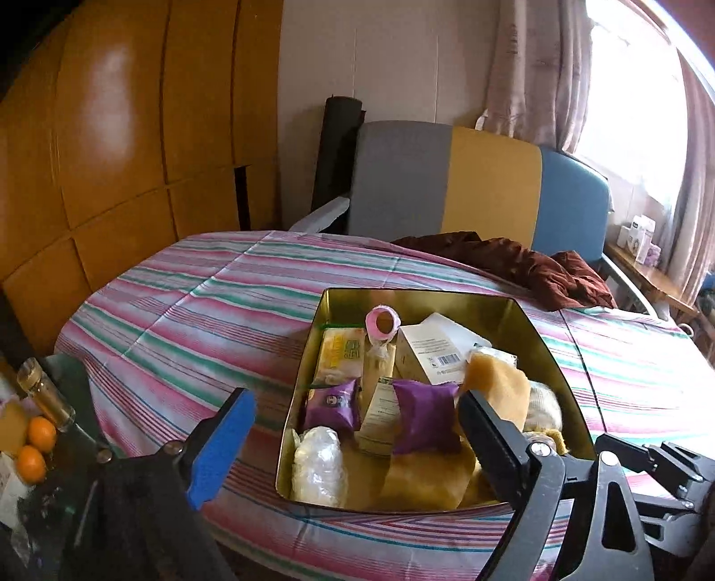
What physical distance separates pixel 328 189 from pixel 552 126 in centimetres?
106.9

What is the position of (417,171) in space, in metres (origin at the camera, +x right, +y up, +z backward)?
(0.234, 0.540, -0.937)

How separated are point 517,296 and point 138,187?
1051 millimetres

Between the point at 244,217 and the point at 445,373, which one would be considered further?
the point at 244,217

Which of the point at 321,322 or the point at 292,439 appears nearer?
the point at 292,439

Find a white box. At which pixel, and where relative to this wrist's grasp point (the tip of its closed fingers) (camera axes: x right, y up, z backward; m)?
[431,353], offset (0.076, -0.007, -0.136)

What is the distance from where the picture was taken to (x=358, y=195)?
1038 mm

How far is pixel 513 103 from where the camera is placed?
773mm

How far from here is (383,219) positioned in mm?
1045

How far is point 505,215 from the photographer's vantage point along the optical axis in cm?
89.2

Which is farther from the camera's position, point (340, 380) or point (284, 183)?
point (284, 183)

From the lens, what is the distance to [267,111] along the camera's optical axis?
1045mm

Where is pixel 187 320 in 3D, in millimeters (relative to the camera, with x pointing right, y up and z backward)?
(-268, -13, -380)

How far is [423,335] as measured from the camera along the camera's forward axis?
0.959 ft

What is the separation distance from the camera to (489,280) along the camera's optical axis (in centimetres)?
50.8

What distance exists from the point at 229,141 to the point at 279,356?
1034 mm

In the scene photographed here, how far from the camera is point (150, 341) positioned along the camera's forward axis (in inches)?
13.19

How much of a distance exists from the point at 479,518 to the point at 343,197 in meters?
1.118
